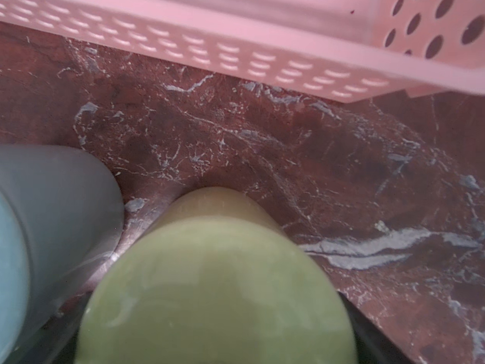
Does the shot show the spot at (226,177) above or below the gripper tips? above
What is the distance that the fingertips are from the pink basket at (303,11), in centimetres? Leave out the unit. 15.1
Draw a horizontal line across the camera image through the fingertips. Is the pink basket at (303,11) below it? no
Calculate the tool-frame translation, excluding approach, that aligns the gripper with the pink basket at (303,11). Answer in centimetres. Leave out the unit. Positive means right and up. (5.3, 9.1)
